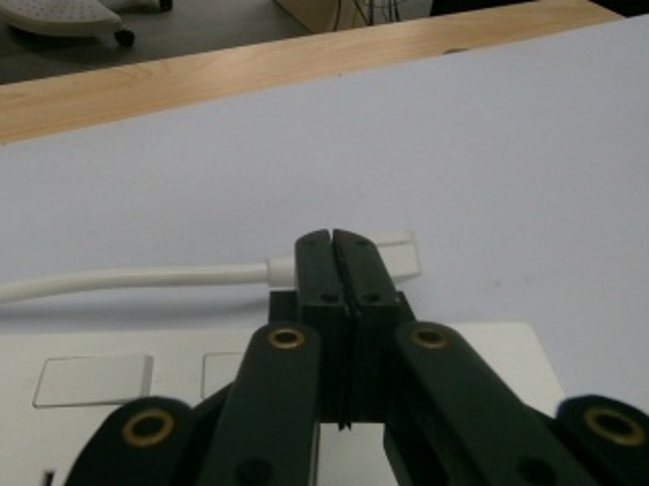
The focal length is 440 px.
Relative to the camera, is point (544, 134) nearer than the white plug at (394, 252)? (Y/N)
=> N
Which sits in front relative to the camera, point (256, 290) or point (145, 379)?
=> point (145, 379)
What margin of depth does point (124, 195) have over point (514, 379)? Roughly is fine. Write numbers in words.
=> six centimetres
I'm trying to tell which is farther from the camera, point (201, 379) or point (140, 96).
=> point (140, 96)
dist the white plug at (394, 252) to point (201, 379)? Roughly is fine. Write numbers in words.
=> seven centimetres
